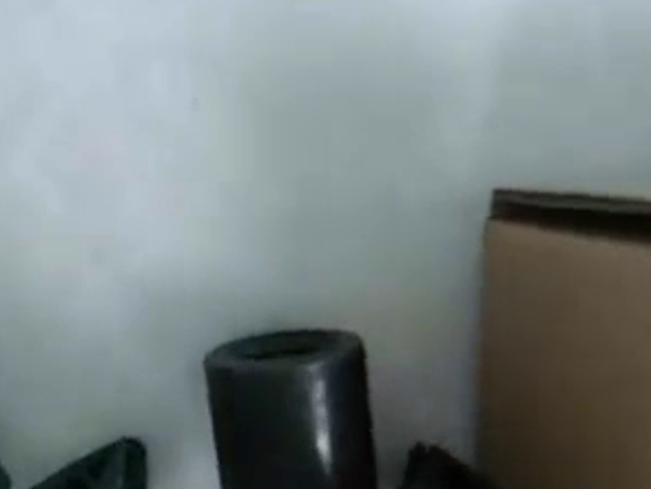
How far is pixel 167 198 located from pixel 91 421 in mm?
31

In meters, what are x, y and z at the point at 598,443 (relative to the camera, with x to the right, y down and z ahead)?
(0.032, 0.024, 0.122)

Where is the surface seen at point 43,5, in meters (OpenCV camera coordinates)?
(-0.034, -0.029, 0.121)

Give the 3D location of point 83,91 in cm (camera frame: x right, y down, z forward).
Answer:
(-3.0, -1.9, 12.3)

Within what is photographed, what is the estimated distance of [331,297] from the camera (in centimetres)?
13.4

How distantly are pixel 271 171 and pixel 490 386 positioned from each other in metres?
0.04

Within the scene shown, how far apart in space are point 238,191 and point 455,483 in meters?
0.05

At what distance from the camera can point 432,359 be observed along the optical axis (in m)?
0.14

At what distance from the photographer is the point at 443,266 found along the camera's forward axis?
0.14m

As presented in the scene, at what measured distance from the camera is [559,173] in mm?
140

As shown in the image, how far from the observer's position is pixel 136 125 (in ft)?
0.41

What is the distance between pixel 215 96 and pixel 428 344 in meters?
0.04

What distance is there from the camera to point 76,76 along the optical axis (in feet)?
0.40

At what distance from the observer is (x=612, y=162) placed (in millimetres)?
141

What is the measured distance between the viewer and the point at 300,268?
5.23 inches

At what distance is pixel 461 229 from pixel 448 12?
28 mm

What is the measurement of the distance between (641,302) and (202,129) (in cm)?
5.6

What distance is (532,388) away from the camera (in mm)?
132
